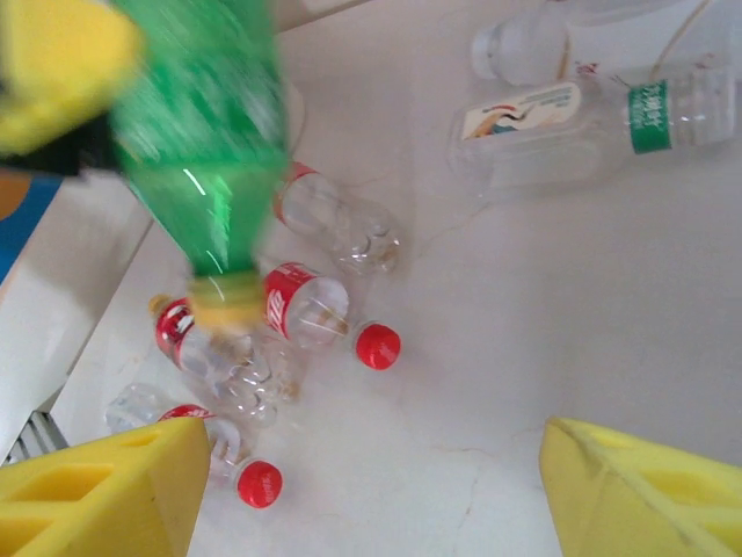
> Would the bottle at (199,127) be in the half of this photo touching the neighbouring image if the neighbour went on the right?
[A] yes
[B] no
[B]
> If the arm picks up the bottle at (199,127) and sets it down on the cap at (377,345), is its sideways motion in the image rightward?
[A] no
[B] yes
[B]
> Leaving out the nearer of the cap at (377,345) and the bottle at (199,127) to the camera, is the cap at (377,345) the one left?
[A] no
[B] yes
[B]
> Which of the bottle at (199,127) or the cap at (377,345) could the wrist camera touch with a shorter straight move?
[A] the cap
[B] the bottle
[B]
